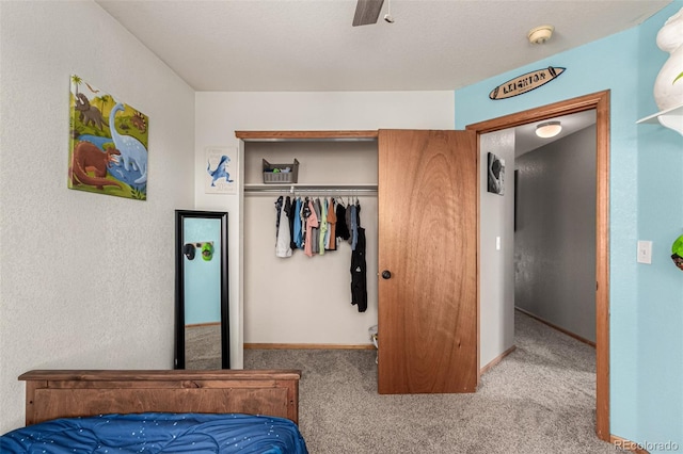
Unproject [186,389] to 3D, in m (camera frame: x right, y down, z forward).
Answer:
(-0.62, 0.65, 1.22)

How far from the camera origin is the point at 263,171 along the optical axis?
2967mm

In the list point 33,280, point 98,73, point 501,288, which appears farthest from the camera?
point 501,288

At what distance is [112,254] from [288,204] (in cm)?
157

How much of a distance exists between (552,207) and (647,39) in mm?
2616

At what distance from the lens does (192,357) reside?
2.26 meters

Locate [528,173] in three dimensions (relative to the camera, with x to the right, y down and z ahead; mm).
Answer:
(2733, -786, 4438)

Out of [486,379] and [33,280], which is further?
[486,379]

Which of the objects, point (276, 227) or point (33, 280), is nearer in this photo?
point (33, 280)

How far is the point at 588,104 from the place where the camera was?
74.2 inches

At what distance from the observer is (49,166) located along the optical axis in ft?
4.23

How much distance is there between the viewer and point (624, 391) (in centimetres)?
176

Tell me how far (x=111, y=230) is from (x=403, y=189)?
1.86 m

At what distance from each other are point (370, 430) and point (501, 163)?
2463 millimetres

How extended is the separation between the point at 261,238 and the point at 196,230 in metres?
0.97

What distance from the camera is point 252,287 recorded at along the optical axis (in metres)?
3.26

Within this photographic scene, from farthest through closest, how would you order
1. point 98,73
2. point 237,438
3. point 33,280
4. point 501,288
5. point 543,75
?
point 501,288
point 543,75
point 98,73
point 33,280
point 237,438

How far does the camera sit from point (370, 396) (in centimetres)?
226

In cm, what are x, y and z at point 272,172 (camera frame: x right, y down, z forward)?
(-65, -52, 289)

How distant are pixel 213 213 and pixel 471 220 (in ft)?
6.57

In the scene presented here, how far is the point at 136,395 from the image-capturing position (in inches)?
47.6

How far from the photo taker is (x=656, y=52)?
5.31ft

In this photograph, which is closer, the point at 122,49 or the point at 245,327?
the point at 122,49
